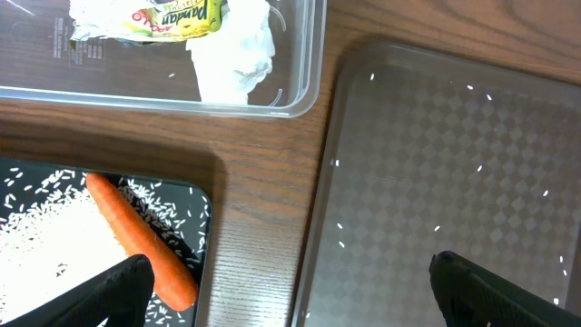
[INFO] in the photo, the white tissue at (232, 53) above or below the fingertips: above
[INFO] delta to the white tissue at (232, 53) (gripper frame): left: 2.0 inches, up: 1.8 inches, forward: 7.5 inches
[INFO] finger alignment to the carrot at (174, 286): left: 3.9 inches, down: 5.1 inches
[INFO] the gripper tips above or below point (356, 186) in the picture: below
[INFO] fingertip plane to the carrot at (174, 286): 4.1 inches
